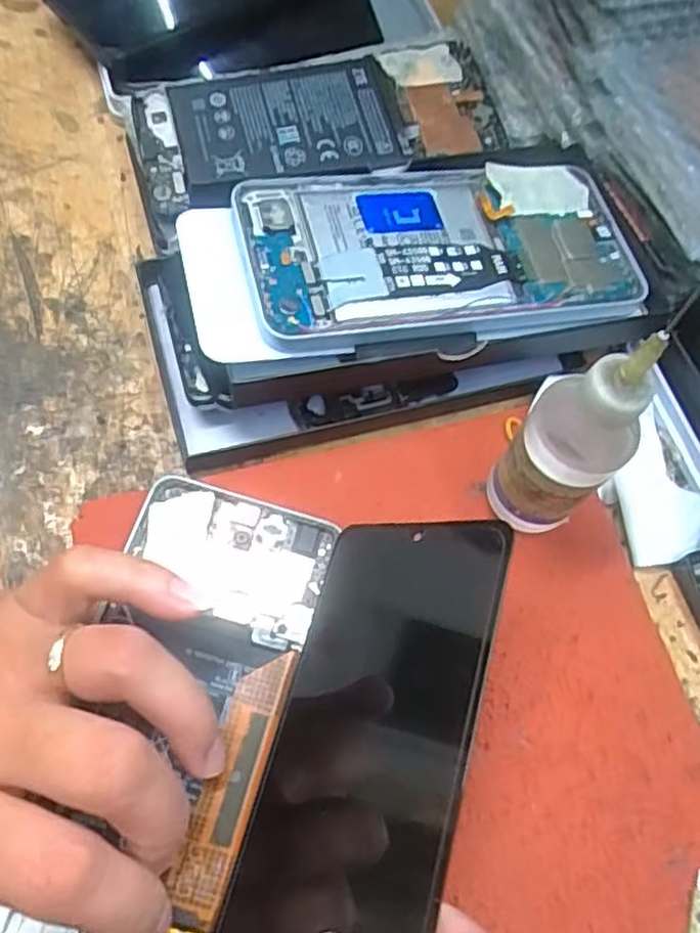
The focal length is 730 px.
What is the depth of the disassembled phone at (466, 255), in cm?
28.0
